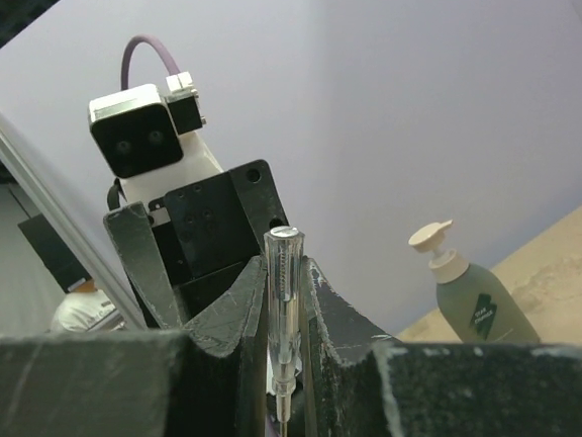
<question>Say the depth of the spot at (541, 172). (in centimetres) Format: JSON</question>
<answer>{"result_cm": 76.6}</answer>
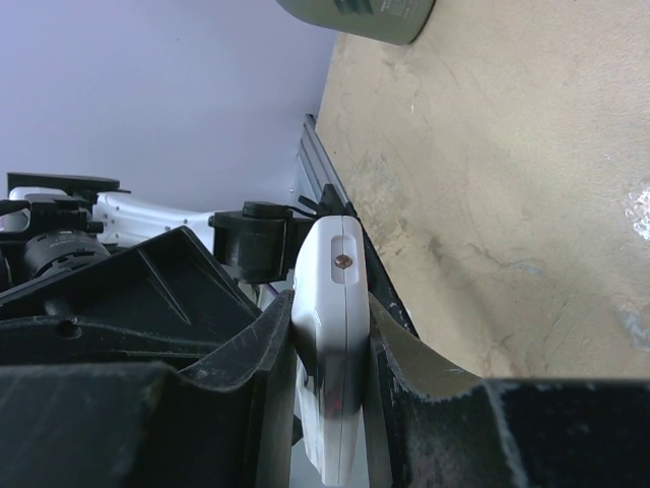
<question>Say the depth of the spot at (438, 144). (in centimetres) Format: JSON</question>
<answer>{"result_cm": 32.1}</answer>
